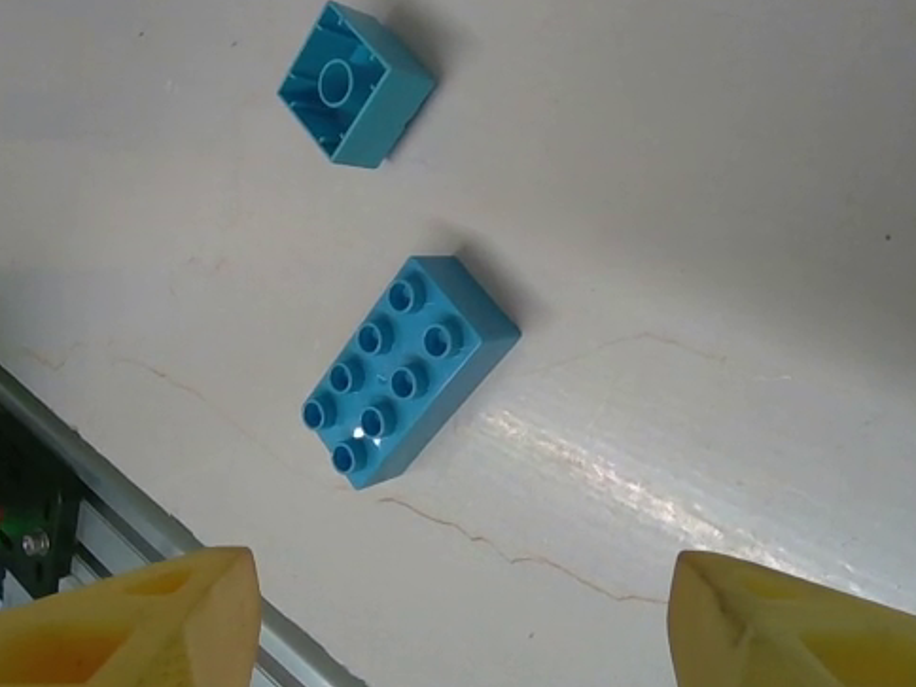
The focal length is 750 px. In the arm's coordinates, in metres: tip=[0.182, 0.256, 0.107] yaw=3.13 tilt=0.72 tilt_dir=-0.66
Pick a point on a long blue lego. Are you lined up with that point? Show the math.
Long blue lego: pixel (413, 368)
Going straight down, the gripper lands at: (702, 447)
Error right in the picture: about -0.069 m
Error up in the picture: about 0.015 m
Picture right, in the arm's axes = (cos(yaw), sin(yaw)) = (cos(3.13), sin(3.13)) = (-1.000, 0.012)
Picture up, in the arm's axes = (-sin(yaw), cos(yaw)) = (-0.012, -1.000)
Move = error right * picture right + error up * picture up = -0.069 * (-1.000, 0.012) + 0.015 * (-0.012, -1.000) = (0.069, -0.016) m
New position = tip + move = (0.182, 0.256) + (0.069, -0.016) = (0.251, 0.240) m
Length of the move = sqrt(0.069^2 + (-0.016)^2) = 0.071 m
Lined up (within 0.02 m)? 0.071 >= 0.02, so no
